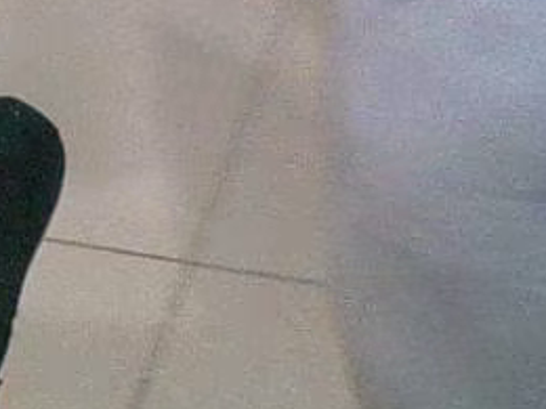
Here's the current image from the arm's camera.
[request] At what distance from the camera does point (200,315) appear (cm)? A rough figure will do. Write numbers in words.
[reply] Seventy-one centimetres
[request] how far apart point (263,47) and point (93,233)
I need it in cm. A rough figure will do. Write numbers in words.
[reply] Twenty-six centimetres
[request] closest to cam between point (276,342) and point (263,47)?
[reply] Point (276,342)
